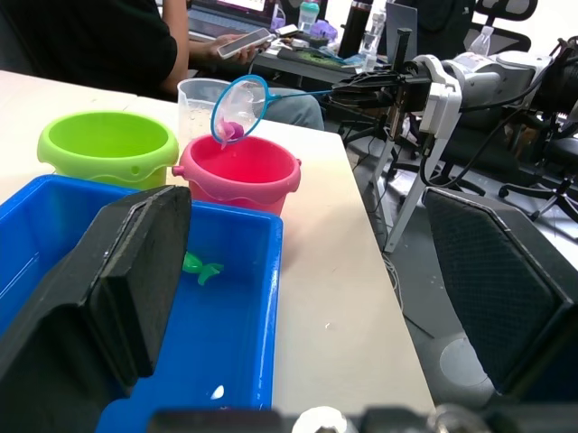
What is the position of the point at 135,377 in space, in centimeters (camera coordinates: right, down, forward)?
(-2.9, 3.0, 6.7)

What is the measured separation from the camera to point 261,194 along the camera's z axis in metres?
0.30

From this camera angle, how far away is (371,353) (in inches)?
11.30

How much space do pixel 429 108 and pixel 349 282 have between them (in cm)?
18.6

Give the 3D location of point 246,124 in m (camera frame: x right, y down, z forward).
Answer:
(-0.045, -0.100, 0.378)

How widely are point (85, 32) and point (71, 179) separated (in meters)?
0.73

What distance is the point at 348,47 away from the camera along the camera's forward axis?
1.22 m

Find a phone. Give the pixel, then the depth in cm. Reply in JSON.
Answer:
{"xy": [244, 43], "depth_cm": 103.8}

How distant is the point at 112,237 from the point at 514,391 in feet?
0.26

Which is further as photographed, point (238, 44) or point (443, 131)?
point (238, 44)

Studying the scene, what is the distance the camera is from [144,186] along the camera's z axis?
309 millimetres

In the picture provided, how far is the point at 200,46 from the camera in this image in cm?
103.5

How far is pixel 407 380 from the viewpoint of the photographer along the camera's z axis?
27.2 cm

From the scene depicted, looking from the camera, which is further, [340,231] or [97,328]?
[340,231]

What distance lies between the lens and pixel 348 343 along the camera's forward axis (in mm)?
291

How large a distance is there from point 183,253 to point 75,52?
967mm

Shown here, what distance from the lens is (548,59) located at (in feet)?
1.25

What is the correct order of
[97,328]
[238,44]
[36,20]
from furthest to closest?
[238,44] → [36,20] → [97,328]
